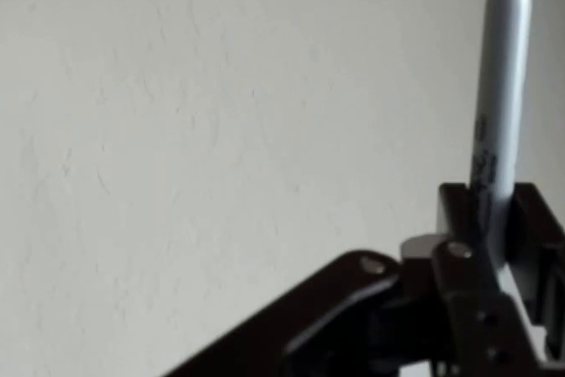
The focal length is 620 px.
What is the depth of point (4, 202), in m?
0.343
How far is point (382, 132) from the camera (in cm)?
48.0
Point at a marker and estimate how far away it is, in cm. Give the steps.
Location: (504, 70)
Edge pixels: (476, 115), (520, 120)
Span in pixels = √((520 - 476)² + (120 - 115)²) = 44 px
Real span ≈ 1.1 cm
Distance from the camera = focal length · real span / span in pixels = 620 · 1.1 / 44 = 15.5 cm
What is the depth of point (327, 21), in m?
0.459
